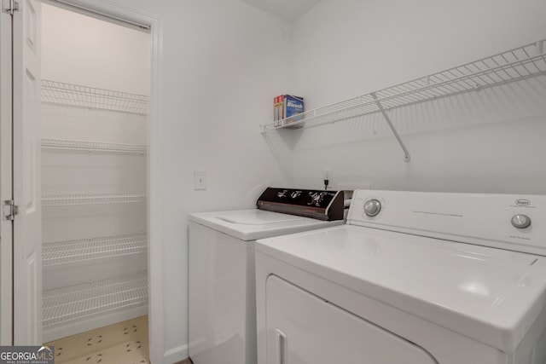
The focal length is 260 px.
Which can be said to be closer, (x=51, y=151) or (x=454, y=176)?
(x=454, y=176)

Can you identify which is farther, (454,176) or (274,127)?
(274,127)

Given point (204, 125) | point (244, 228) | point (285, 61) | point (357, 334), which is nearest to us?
point (357, 334)

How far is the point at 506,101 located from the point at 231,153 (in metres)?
1.56

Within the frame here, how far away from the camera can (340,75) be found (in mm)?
1831

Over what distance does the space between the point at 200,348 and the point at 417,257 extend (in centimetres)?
134

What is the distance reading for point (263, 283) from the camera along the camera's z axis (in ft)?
3.17

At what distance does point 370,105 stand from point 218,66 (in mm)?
1096

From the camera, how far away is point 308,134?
2125 millimetres

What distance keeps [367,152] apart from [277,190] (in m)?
0.67

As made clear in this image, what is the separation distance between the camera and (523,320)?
47 centimetres

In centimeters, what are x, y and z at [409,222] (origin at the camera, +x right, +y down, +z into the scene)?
(61, 18, 115)

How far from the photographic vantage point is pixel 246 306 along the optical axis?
1051mm

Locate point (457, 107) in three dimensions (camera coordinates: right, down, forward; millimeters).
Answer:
(902, -363, 1265)

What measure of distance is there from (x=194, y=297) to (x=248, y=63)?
5.63ft

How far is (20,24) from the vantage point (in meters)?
1.07

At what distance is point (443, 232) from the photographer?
1.04m

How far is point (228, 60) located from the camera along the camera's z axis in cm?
192

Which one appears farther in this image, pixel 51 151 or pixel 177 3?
pixel 51 151

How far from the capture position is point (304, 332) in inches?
31.3

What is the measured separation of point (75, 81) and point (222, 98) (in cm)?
127

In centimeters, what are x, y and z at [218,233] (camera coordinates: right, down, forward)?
(-27, 26, 129)

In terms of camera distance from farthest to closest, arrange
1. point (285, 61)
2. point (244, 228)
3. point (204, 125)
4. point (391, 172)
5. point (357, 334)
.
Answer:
1. point (285, 61)
2. point (204, 125)
3. point (391, 172)
4. point (244, 228)
5. point (357, 334)
